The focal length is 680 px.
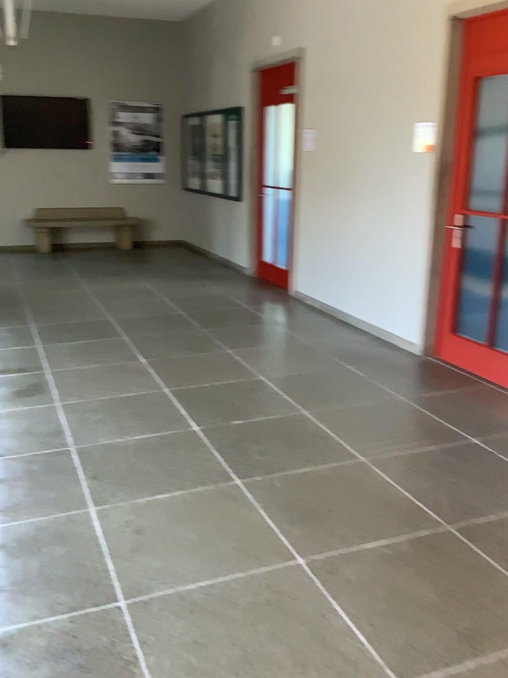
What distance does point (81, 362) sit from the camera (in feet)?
16.0

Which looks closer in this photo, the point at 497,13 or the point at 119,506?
the point at 119,506

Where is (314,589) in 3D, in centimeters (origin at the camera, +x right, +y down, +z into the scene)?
(22, 89, 246)

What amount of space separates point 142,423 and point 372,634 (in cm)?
200

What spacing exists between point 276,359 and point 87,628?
2.96m

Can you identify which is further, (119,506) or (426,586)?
(119,506)

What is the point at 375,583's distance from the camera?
8.21ft

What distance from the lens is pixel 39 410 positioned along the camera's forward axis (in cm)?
402

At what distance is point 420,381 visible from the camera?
4.63m

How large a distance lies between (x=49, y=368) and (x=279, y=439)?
1.89 meters

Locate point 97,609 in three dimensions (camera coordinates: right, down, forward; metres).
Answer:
(-0.53, 0.92, 2.33)

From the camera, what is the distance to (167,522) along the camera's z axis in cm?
287

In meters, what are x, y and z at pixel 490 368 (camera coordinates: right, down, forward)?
(1.57, 0.20, 4.57)

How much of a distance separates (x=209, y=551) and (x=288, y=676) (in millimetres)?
704

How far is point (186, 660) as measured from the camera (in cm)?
211

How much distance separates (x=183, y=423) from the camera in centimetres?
390

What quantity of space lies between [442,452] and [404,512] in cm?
71

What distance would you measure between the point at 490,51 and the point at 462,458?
2595 millimetres

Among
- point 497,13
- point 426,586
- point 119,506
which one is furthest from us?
point 497,13

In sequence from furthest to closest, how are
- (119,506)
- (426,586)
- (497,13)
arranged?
(497,13) → (119,506) → (426,586)

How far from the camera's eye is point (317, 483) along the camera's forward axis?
3233 millimetres

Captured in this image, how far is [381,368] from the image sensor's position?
4849 millimetres
